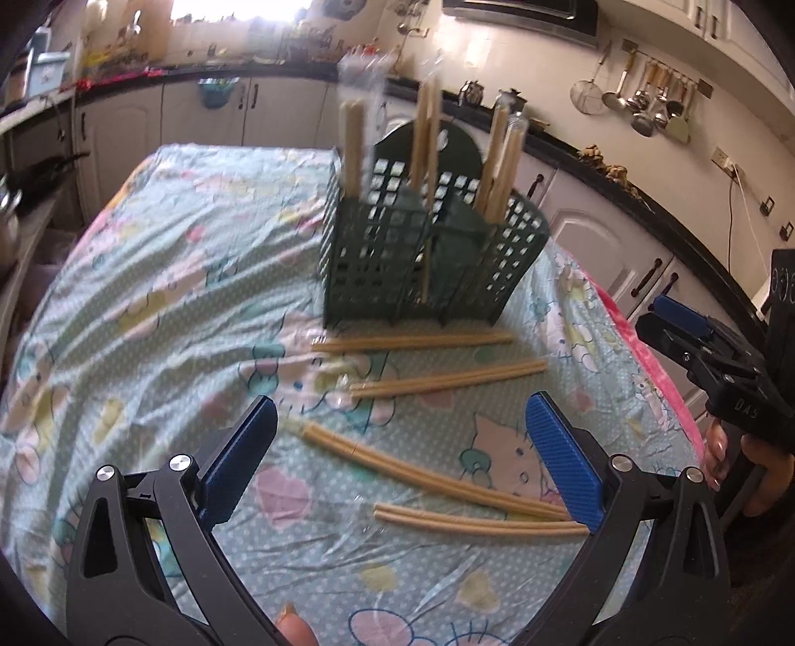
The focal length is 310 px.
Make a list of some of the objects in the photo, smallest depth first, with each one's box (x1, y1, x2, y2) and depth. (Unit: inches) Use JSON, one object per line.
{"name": "wooden chopsticks", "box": [341, 100, 365, 198], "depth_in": 4.4}
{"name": "wooden chopsticks", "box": [374, 503, 589, 538], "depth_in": 5.9}
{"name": "wooden chopsticks", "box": [301, 422, 570, 521], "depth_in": 6.7}
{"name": "wooden chopsticks", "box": [420, 73, 442, 303], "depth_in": 7.5}
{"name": "wooden chopsticks", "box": [349, 360, 548, 401], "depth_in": 8.3}
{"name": "dark green plastic basket", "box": [319, 122, 549, 325], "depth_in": 8.4}
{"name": "wooden chopsticks", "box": [409, 83, 429, 193], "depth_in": 8.6}
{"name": "wooden chopsticks", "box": [474, 105, 509, 215], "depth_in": 8.8}
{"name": "wooden chopsticks", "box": [311, 331, 515, 353], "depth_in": 9.7}
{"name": "wooden chopsticks", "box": [484, 119, 527, 224], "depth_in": 10.3}
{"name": "metal ladle", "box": [602, 50, 636, 111], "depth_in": 30.5}
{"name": "silver pot", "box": [493, 88, 527, 113], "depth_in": 39.7}

